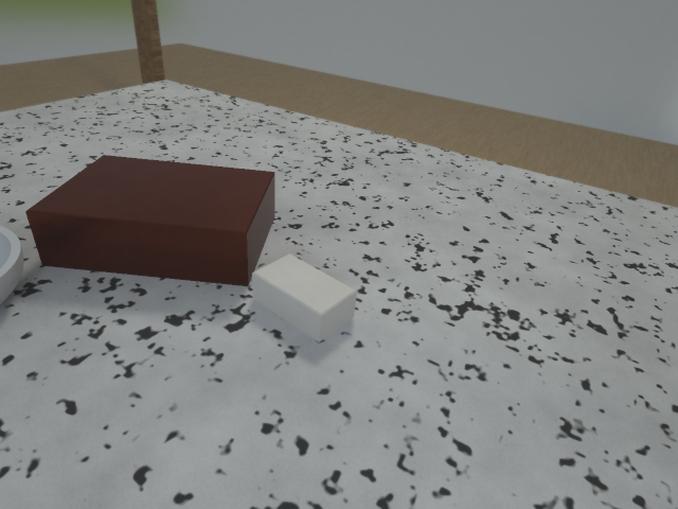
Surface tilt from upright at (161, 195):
90°
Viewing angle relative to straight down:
58°
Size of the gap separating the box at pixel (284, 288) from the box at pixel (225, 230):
1.1cm
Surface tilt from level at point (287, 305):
90°
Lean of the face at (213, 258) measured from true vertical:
0°
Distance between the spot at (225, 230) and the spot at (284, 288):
4.8cm
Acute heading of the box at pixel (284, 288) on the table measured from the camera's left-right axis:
40°
